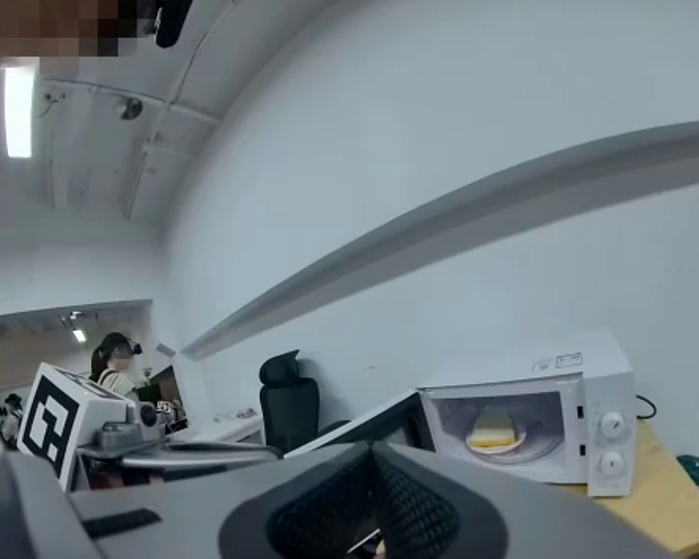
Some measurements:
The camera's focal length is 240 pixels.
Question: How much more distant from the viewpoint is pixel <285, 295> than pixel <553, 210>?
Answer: 73.2 cm

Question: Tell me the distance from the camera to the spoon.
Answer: This photo doesn't show any spoon.

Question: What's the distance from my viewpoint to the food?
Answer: 42.1 cm

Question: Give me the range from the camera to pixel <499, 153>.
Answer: 60.3 cm

